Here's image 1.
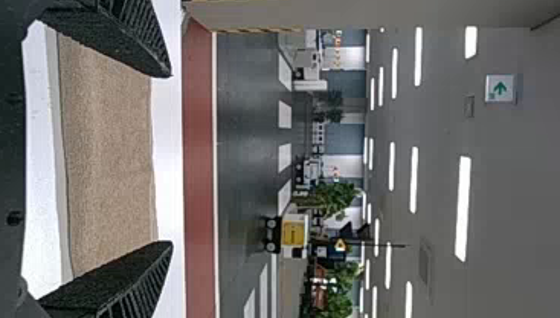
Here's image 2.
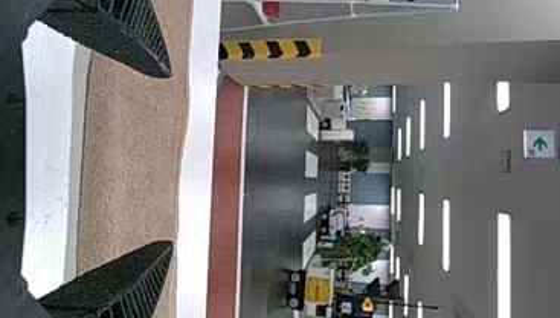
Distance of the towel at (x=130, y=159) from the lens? That's 37 cm.
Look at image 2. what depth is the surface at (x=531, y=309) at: It's about 291 cm away.
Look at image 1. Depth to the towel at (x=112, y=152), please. I'd say 43 cm.
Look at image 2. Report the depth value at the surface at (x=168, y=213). Its depth is about 45 cm.
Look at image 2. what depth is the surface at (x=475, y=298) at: About 438 cm from the camera.
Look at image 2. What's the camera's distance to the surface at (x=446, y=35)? The surface at (x=446, y=35) sits about 190 cm away.
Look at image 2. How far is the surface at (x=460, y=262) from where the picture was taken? About 506 cm.
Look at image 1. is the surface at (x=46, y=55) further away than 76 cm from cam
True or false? False.
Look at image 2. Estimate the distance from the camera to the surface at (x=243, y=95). It's about 315 cm away.
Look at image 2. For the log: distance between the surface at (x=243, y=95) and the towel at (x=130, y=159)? Around 285 cm, point to point.
